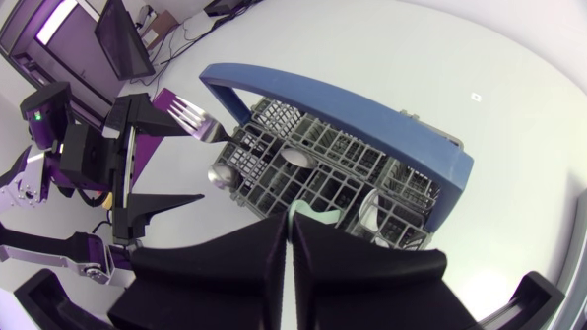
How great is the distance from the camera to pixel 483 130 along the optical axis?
247 mm

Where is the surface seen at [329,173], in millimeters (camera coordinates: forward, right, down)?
(176, 28, 7)

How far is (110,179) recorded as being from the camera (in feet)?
0.540

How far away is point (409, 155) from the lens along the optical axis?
7.8cm

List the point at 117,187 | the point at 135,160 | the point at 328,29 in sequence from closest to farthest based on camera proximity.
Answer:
the point at 117,187, the point at 328,29, the point at 135,160

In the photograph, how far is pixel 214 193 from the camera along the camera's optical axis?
1.257ft

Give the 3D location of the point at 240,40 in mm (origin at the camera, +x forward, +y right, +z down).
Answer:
(594, -160, -377)

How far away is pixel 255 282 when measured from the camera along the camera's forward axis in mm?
38

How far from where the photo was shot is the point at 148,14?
830 millimetres

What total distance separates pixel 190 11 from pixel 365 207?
1813 mm

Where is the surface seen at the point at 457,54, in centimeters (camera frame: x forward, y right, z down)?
(31.0, 32.1, -21.2)

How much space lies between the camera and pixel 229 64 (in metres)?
0.146

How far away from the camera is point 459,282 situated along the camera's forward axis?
19.0cm

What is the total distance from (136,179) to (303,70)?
520 mm

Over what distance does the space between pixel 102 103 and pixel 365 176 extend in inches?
190.64

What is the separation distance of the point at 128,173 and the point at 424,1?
27.64 inches

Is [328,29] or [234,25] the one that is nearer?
[328,29]

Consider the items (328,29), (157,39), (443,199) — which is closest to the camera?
(443,199)

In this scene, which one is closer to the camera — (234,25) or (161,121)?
(161,121)

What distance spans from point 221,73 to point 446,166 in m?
0.149

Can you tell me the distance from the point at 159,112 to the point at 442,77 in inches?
16.74

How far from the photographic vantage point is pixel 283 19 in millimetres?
564
